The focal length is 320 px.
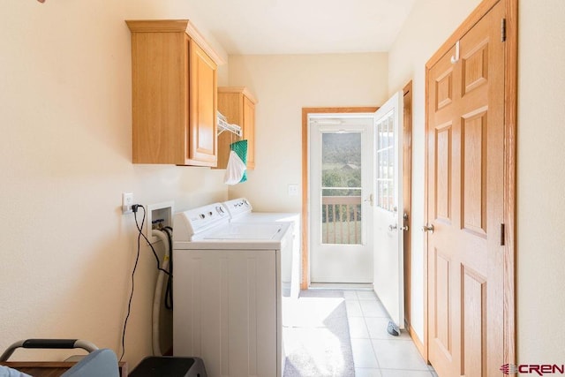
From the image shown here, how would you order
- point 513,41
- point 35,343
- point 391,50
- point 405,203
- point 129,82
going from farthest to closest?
point 391,50 > point 405,203 > point 129,82 > point 513,41 > point 35,343

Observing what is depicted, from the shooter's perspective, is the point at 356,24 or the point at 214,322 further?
the point at 356,24

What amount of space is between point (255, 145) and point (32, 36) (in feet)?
7.87

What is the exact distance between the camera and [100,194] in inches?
57.3

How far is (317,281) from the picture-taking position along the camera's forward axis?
3660 millimetres

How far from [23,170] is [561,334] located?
69.9 inches

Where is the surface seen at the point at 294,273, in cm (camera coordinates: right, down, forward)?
(10, 70, 264)

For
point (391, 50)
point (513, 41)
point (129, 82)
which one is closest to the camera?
point (513, 41)

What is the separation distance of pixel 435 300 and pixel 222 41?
2.83 metres

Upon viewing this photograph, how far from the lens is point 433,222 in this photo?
77.1 inches

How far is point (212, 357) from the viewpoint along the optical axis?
1797 mm

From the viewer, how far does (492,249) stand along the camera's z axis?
1.29 metres

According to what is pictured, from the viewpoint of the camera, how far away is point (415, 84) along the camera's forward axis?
93.4 inches

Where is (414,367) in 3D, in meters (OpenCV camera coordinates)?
(0.86, 1.17, 2.09)

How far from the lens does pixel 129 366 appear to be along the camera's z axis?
1683mm

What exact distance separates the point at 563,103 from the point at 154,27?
5.72 ft

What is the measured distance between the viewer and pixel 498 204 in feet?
4.10

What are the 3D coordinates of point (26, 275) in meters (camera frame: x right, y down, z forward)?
(-0.88, 0.30, 1.10)

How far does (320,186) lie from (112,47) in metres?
2.52

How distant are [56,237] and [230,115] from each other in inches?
75.6

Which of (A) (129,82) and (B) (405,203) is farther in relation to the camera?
(B) (405,203)

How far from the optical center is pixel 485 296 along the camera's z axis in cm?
136
